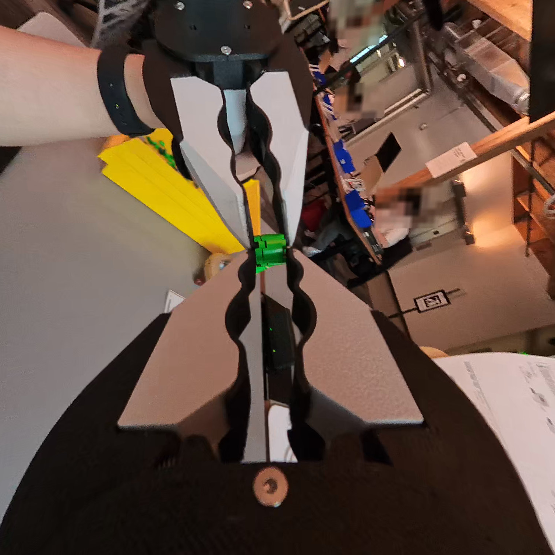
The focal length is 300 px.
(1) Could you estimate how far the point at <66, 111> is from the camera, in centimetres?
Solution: around 23.1 cm
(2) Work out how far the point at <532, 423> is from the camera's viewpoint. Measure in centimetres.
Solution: around 44.5 cm
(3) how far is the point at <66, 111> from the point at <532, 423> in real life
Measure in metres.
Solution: around 0.683 m
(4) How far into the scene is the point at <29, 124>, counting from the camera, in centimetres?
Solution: around 23.2 cm
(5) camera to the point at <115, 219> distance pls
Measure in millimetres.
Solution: around 452 mm
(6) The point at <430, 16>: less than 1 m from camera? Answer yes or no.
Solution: no
